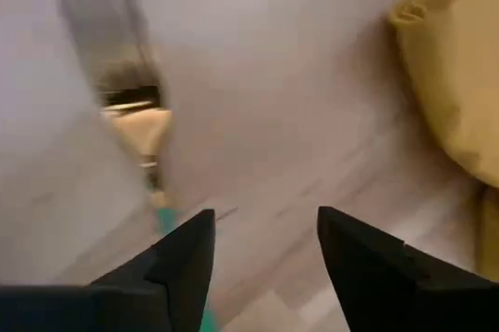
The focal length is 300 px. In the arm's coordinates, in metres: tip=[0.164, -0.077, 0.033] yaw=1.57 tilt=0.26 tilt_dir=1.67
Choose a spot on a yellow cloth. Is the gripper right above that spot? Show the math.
Yellow cloth: pixel (465, 37)
Spot straight below the gripper: (238, 179)
Gap right in the picture ≈ 0.107 m
Gap up in the picture ≈ 0.068 m
Picture right, in the arm's axes = (cos(yaw), sin(yaw)) = (cos(1.57), sin(1.57)) = (0.001, 1.000)
Picture up, in the arm's axes = (-sin(yaw), cos(yaw)) = (-1.000, 0.001)
Move = gap right × picture right + gap up × picture up = 0.107 × (0.001, 1.000) + 0.068 × (-1.000, 0.001) = (-0.068, 0.107) m
New position = tip + move = (0.164, -0.077) + (-0.068, 0.107) = (0.096, 0.030) m
Length of the move = √((-0.068)² + 0.107²) = 0.127 m
Lined up (within 0.02 m)? 0.127 ≥ 0.02, so no
